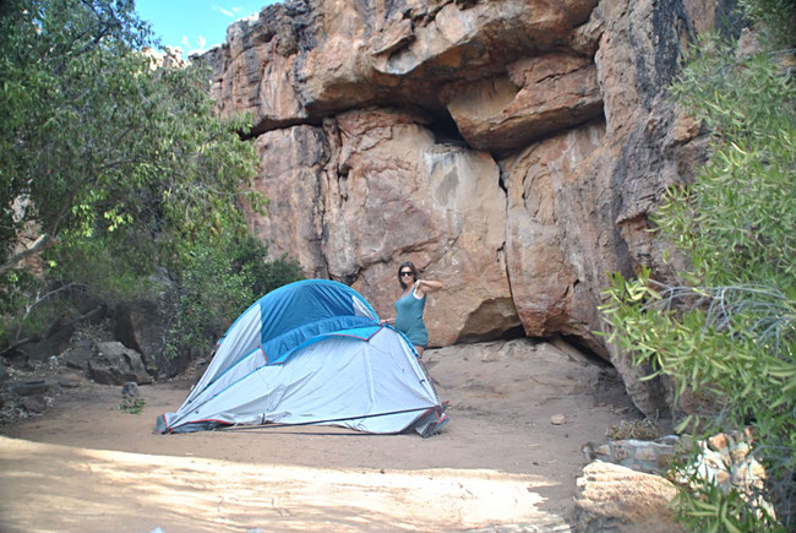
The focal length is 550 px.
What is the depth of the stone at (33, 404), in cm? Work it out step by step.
Opposite edges: (21, 406), (50, 402)
Physical size ≈ 34.8 cm
Size in pixels = sqrt((50 - 21)^2 + (406 - 402)^2) = 29 px
Depth = focal length * physical size / size in pixels = 550 * 34.8 / 29 = 660.0 cm
